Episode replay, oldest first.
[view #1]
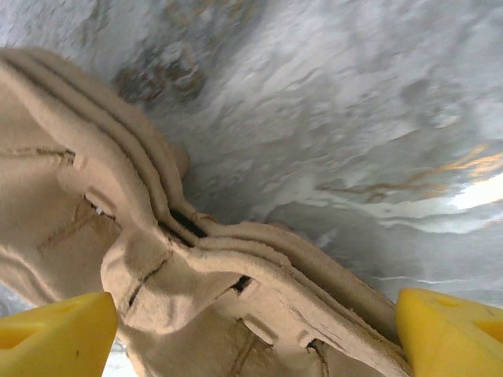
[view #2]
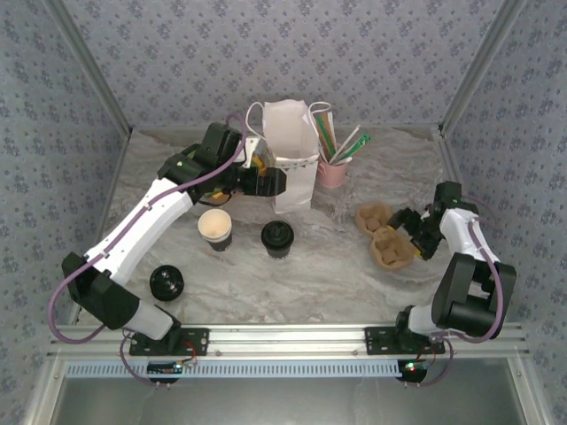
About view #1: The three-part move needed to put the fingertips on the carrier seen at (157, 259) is thirty-four millimetres left, four millimetres up and sixteen millimetres forward.
